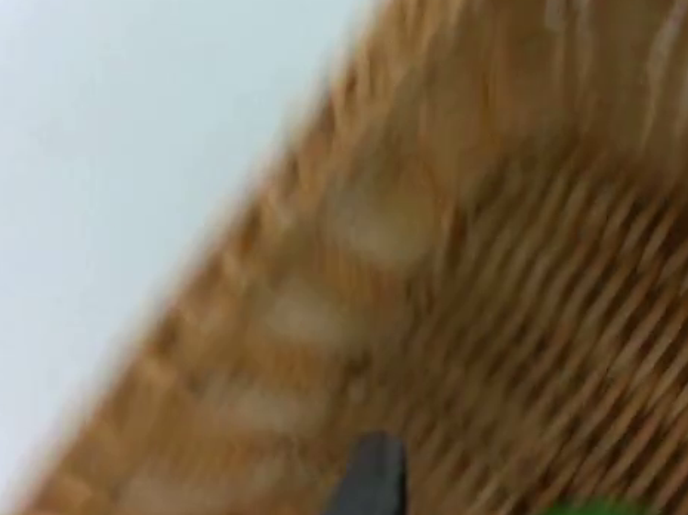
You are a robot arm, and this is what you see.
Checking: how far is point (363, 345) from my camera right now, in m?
0.229 m from the camera.
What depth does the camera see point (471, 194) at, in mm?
Roughly 231 mm.
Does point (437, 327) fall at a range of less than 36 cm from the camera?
Yes
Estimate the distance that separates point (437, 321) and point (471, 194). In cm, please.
roughly 3.4 cm
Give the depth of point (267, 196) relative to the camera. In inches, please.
7.4 in or so.
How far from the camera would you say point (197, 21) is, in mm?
Point (197, 21) sits about 262 mm away.
